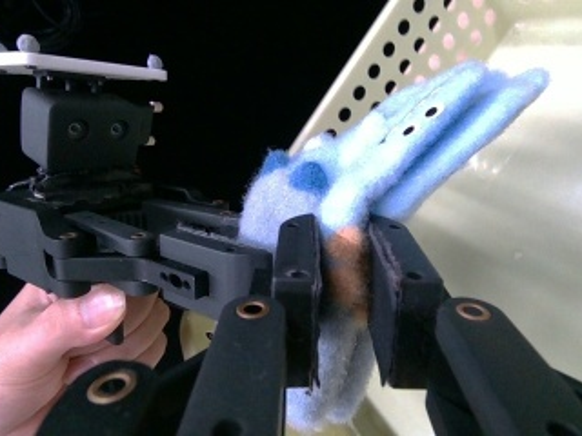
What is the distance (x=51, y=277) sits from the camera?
137 mm

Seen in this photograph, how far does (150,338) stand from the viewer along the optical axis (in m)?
0.197

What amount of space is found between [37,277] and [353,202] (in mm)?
121

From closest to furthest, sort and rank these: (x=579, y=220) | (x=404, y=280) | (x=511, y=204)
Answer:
1. (x=404, y=280)
2. (x=579, y=220)
3. (x=511, y=204)

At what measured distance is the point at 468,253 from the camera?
215 mm

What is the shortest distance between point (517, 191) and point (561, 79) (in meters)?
0.070

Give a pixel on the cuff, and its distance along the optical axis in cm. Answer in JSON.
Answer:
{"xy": [342, 264], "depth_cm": 9.2}

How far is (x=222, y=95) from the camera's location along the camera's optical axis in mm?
728

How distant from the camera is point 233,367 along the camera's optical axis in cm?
4.9

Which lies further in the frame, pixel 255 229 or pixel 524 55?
pixel 524 55

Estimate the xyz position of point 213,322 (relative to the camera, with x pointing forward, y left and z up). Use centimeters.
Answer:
(24.1, 4.7, -6.4)

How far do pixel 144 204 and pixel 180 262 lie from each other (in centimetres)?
6.8

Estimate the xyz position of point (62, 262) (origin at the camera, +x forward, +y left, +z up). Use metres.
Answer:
(0.132, 0.076, -0.015)

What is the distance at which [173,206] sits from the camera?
0.181 m

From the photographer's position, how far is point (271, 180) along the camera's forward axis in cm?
13.6

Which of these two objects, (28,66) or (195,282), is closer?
(195,282)

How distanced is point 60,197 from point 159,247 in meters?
0.063

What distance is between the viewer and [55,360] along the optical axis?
162 millimetres
